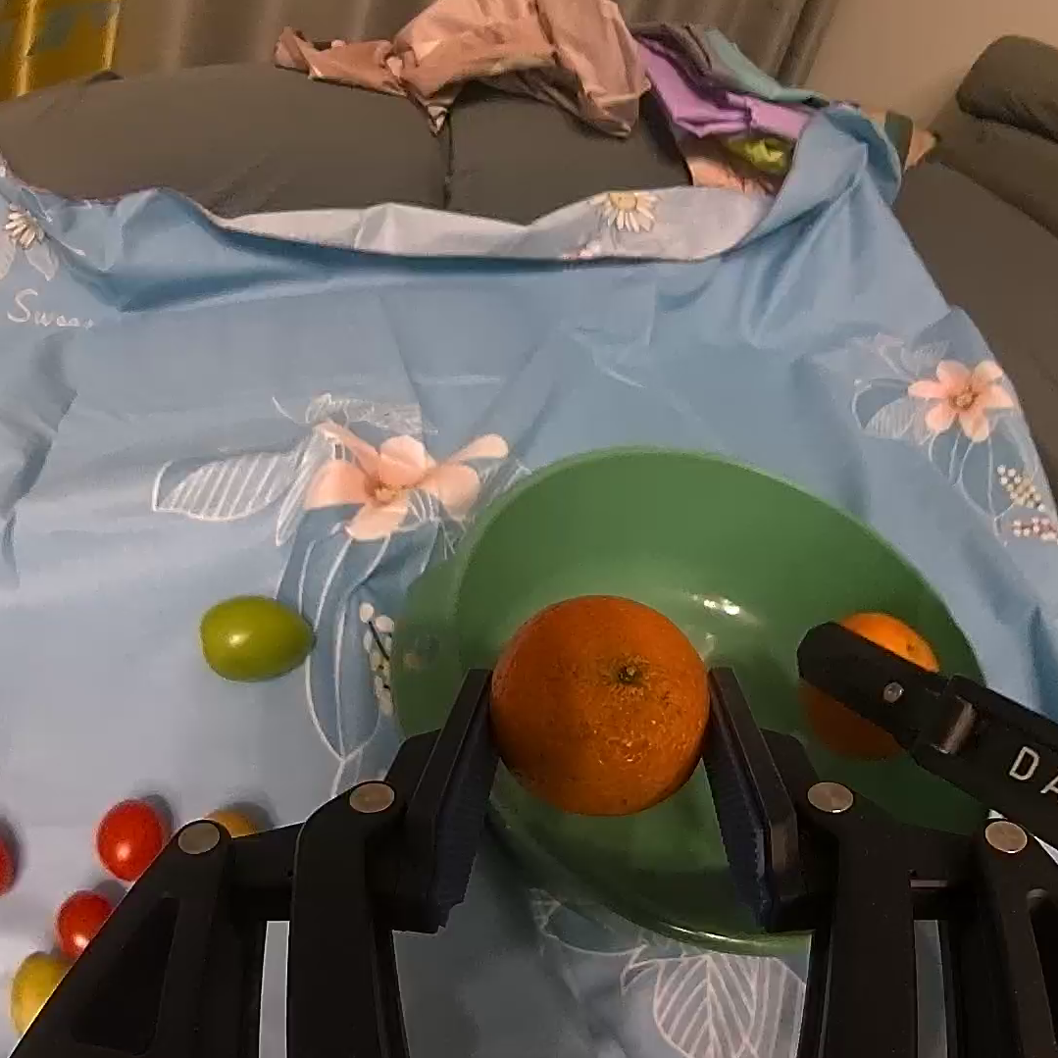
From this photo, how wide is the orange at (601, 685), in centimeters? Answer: About 3.8 cm, judging by the image.
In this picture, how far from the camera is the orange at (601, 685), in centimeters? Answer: 9.8 cm.
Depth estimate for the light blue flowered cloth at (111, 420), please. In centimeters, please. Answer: The light blue flowered cloth at (111, 420) sits about 26.9 cm away.
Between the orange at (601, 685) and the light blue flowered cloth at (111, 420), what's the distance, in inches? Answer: ~14.0 in
